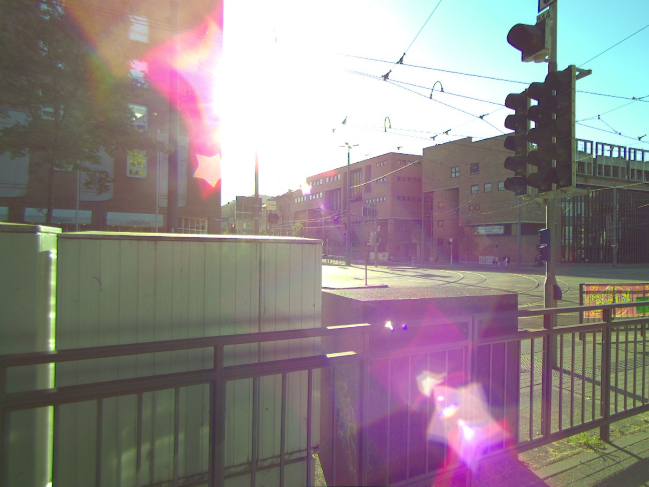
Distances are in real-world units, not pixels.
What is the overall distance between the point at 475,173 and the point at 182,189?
5339 cm

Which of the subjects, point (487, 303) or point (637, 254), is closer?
point (487, 303)

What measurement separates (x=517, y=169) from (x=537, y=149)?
46 cm

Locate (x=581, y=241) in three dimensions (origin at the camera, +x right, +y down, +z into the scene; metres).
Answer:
(41.57, -0.26, 61.96)

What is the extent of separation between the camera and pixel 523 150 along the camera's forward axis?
5.11m

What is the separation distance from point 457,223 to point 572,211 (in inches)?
736

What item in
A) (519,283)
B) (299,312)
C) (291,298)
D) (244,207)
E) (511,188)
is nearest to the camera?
(511,188)

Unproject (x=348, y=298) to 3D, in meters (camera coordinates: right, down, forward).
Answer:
(0.78, 1.69, 12.87)

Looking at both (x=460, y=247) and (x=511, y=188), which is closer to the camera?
(x=511, y=188)

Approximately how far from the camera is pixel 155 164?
22.3 meters

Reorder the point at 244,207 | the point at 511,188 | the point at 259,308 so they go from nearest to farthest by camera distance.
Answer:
1. the point at 511,188
2. the point at 259,308
3. the point at 244,207

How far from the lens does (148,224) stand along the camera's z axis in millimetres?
26620

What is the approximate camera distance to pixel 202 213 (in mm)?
27907

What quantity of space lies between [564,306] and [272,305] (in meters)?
8.31

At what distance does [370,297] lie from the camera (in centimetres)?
1285

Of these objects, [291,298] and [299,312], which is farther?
[291,298]

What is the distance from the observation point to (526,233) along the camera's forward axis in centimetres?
5987

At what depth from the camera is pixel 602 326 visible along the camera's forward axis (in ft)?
22.9

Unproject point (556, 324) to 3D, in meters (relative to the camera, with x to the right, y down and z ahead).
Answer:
(5.08, 1.71, 8.41)

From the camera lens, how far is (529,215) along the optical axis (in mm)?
60242

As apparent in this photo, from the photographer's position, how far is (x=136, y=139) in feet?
47.1

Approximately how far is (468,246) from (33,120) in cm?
5835

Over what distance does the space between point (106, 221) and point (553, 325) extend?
2494 cm
